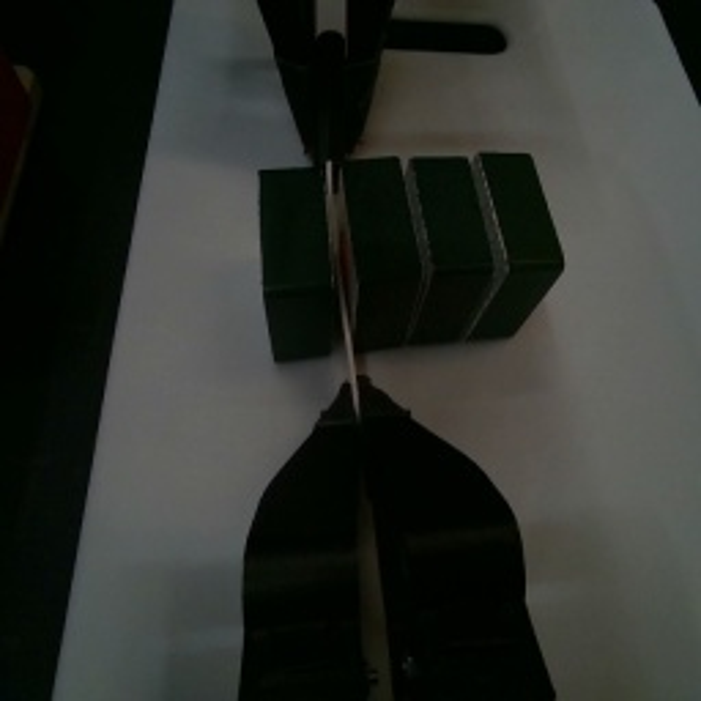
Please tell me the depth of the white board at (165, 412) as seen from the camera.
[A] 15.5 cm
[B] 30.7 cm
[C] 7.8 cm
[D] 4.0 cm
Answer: A
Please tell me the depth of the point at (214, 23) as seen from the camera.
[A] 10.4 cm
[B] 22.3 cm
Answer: B
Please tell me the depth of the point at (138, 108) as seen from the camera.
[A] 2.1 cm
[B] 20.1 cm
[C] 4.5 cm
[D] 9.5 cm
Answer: B
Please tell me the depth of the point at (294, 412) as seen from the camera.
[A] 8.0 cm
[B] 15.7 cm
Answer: B
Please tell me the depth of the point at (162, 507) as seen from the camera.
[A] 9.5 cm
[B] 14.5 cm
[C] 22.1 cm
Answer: B
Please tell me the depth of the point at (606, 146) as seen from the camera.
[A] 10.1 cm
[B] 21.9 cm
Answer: B
